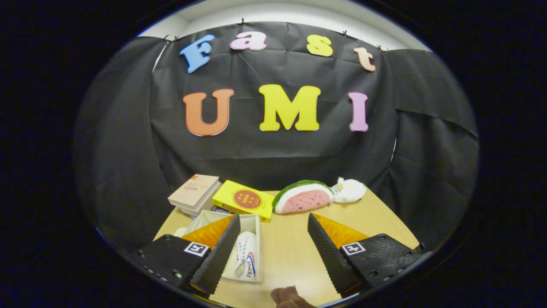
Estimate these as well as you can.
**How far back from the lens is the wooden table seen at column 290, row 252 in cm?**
About 36.4 cm.

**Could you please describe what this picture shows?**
A fisheye view shows two orange and black gripper fingers over a light wooden table holding a few items, including a watermelon-slice plush and a yellow box, with colorful letters on a black cloth behind it.

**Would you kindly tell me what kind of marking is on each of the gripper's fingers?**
A black and white square marker

